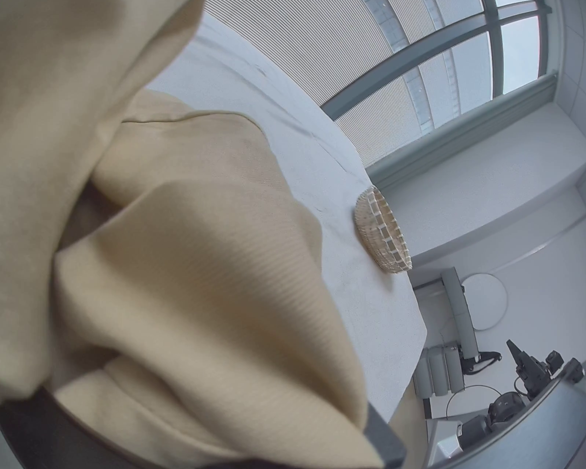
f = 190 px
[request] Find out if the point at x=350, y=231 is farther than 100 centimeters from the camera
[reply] No
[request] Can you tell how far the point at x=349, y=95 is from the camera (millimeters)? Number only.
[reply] 1084
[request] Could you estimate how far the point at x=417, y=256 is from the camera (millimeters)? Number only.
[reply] 1647
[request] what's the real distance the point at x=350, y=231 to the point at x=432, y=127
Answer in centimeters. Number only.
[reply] 167.9
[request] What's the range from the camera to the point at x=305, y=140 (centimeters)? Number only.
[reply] 47.6
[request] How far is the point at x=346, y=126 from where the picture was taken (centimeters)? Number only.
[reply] 129.1
